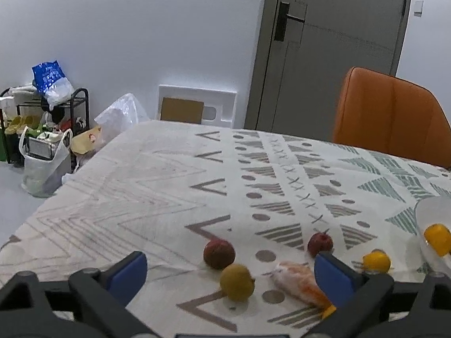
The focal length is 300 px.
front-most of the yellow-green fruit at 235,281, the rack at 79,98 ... The yellow-green fruit.
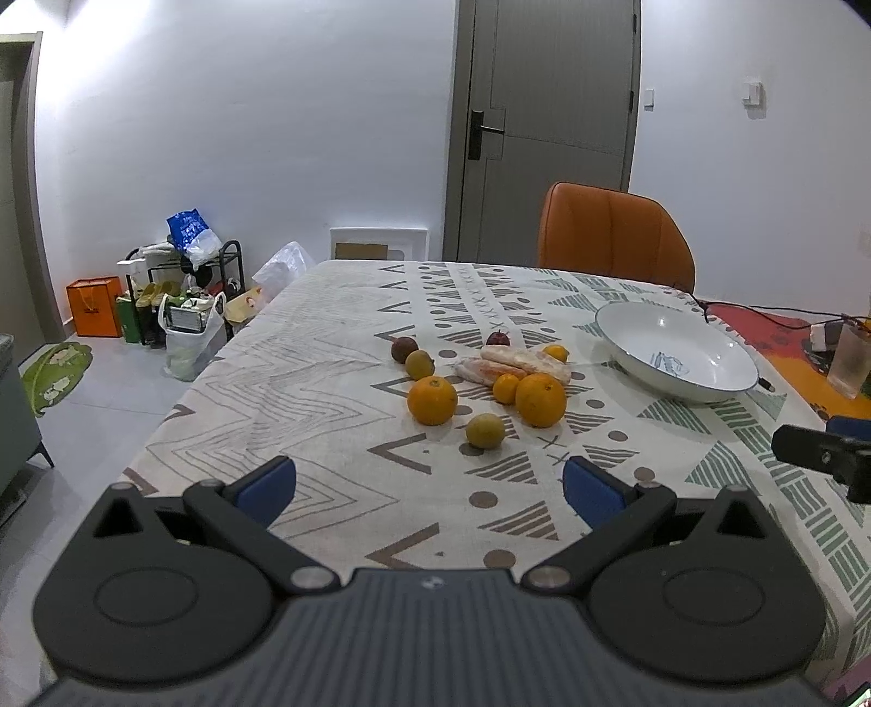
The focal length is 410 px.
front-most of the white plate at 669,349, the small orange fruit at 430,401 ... The small orange fruit.
